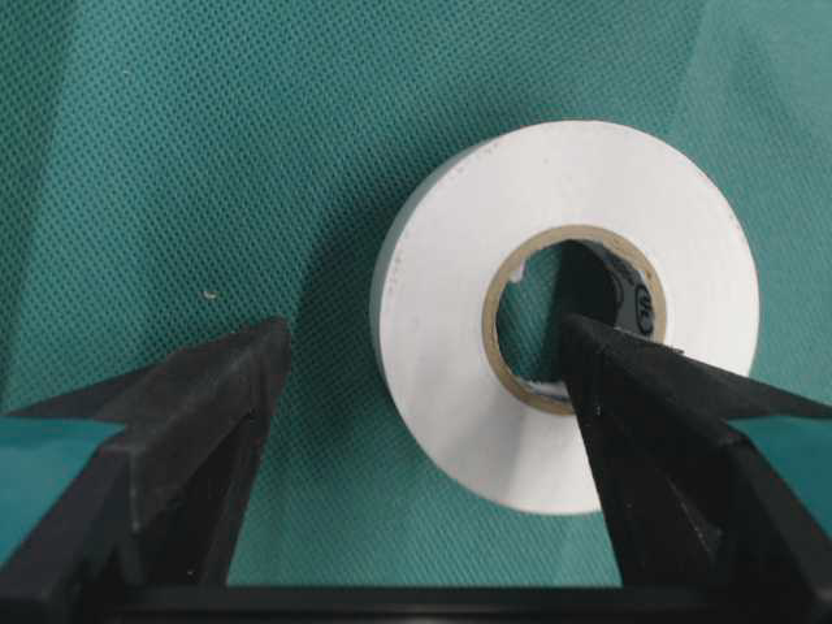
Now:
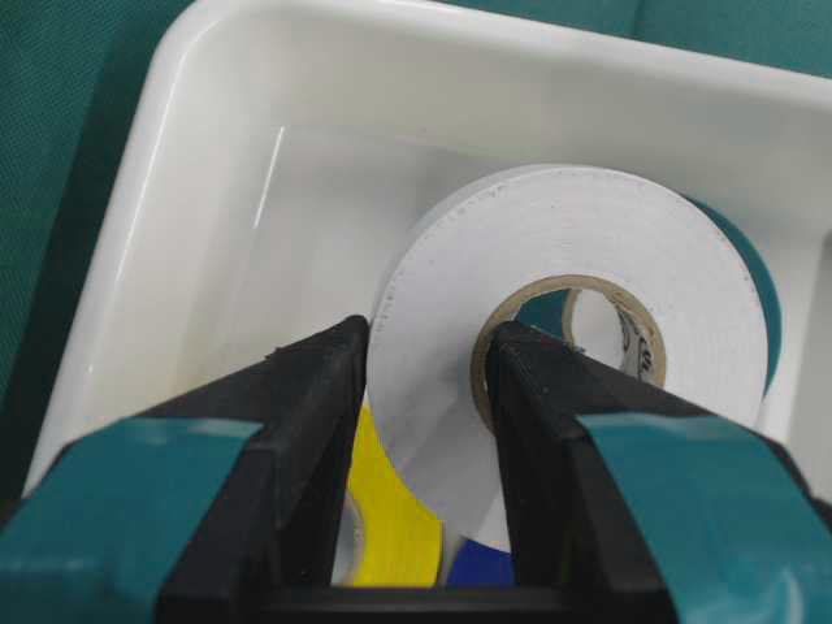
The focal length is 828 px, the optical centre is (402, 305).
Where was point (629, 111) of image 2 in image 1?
out of view
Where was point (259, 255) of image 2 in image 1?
out of view
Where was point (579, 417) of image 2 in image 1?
on the gripper
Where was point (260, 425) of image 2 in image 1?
on the gripper
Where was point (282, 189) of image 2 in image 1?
out of view
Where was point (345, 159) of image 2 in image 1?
out of view
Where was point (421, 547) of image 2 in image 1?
out of view
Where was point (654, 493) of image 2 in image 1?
on the gripper
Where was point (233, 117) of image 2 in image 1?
out of view
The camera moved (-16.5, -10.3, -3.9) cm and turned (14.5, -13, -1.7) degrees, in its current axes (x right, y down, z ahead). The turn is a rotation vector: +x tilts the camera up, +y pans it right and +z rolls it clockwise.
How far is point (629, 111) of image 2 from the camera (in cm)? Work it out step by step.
In image 1: out of view, so can't triangulate
Depth by eye ≈ 20.4 cm
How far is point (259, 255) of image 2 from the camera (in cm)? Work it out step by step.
In image 1: out of view, so can't triangulate
Depth by eye ≈ 23.3 cm
